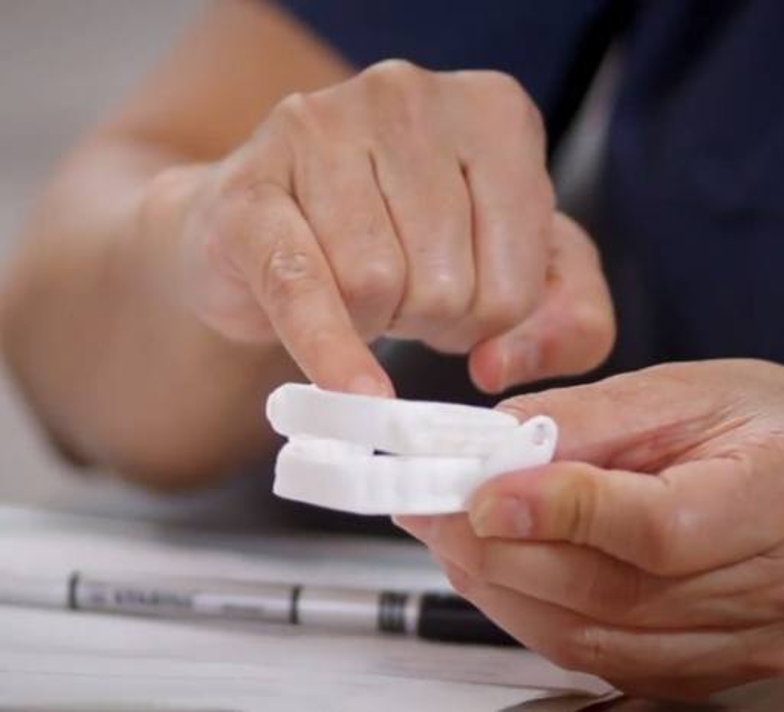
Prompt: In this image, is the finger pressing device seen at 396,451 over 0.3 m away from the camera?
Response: yes

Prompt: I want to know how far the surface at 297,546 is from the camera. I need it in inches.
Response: 33.7 in

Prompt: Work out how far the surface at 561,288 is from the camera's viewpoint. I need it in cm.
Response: 73.9 cm

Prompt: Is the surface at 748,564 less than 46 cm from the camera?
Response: no

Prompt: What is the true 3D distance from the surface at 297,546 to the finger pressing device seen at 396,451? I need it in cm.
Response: 27.1 cm

